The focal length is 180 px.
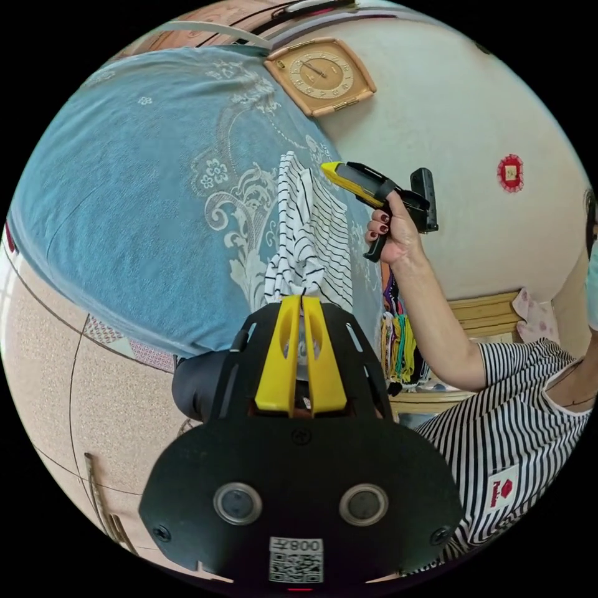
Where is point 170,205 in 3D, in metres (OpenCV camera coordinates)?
(-0.201, -0.151, 0.197)

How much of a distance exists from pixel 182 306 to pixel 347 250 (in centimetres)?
59.7

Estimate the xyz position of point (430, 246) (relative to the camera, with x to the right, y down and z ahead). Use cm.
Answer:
(148.8, -66.5, 163.6)

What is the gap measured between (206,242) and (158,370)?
90.4 centimetres

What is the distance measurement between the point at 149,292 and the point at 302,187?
0.497 m

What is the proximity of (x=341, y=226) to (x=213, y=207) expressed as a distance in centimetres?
58.2

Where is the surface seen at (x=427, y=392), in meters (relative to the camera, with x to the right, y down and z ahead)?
(1.932, 1.345, 2.059)

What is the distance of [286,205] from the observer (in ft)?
1.337

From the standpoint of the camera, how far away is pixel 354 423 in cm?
5.0

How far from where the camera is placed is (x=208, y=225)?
25.8cm

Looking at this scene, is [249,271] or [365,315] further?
[365,315]

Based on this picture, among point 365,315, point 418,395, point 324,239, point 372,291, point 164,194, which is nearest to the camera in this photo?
point 164,194

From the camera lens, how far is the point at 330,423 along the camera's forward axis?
0.051 meters

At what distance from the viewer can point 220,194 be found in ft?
0.907

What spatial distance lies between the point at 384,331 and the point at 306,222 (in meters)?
1.248

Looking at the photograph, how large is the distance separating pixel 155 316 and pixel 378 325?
1.361 metres

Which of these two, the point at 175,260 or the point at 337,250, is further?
the point at 337,250

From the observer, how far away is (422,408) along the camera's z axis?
2.000 meters

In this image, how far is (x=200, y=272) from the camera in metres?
0.239

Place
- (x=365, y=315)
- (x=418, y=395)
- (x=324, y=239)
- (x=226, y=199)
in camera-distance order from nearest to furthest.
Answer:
(x=226, y=199)
(x=324, y=239)
(x=365, y=315)
(x=418, y=395)

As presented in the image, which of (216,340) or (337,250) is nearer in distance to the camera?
(216,340)

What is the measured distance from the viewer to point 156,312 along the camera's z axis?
19.4cm

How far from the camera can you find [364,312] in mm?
955
